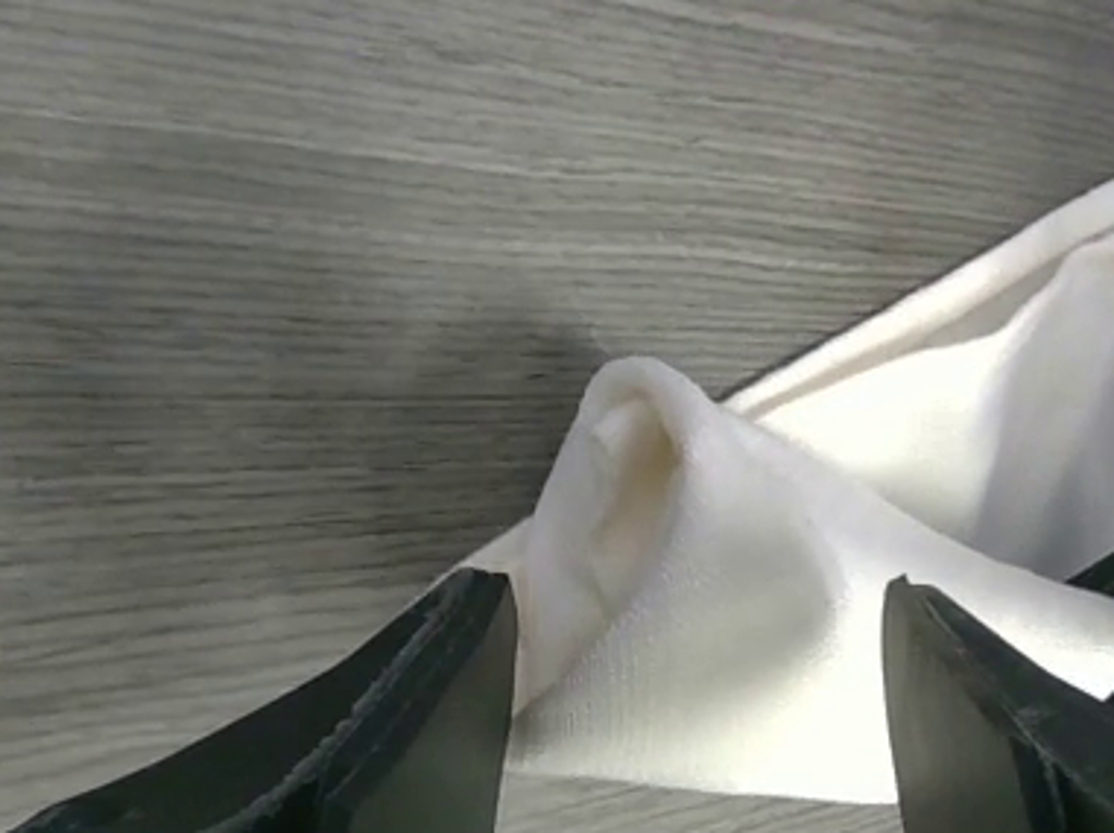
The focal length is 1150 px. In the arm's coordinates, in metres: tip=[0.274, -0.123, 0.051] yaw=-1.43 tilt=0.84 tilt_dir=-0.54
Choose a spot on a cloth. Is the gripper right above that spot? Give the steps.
Cloth: pixel (995, 428)
Going straight down, the gripper lands at: (647, 576)
Gap right in the picture ≈ 0.096 m
Gap up in the picture ≈ 0.004 m
Picture right, in the arm's axes = (cos(yaw), sin(yaw)) = (cos(-1.43), sin(-1.43)) = (0.140, -0.990)
Picture up, in the arm's axes = (-sin(yaw), cos(yaw)) = (0.990, 0.140)
Move = gap right × picture right + gap up × picture up = 0.096 × (0.140, -0.990) + 0.004 × (0.990, 0.140) = (0.017, -0.094) m
Goal = tip + move = (0.274, -0.123) + (0.017, -0.094) = (0.291, -0.217) m
Length of the move = √(0.017² + (-0.094)²) = 0.096 m
Lined up (within 0.02 m)? 0.096 ≥ 0.02, so no
